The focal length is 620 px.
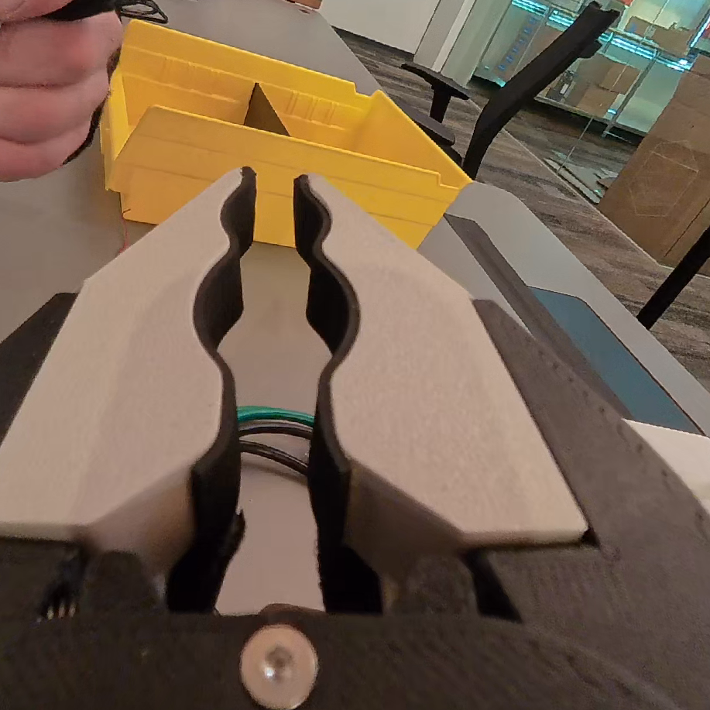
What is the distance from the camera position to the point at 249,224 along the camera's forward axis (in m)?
0.120

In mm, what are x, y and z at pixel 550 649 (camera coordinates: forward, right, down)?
(59, 15, 23)

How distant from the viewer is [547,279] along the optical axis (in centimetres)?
70.8

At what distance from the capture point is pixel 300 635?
0.057 meters

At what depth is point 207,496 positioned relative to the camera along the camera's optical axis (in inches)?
2.89

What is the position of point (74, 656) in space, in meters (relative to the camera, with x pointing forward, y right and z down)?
(0.053, -0.023, 0.023)

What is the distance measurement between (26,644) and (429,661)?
0.107ft

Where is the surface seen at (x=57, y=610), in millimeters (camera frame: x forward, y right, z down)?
(62, -29, 23)

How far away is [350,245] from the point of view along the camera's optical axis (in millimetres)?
106

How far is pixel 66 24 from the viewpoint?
0.571 ft

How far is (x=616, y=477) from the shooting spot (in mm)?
77

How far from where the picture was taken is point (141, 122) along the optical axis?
0.390 metres

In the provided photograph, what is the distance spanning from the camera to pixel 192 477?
71 millimetres
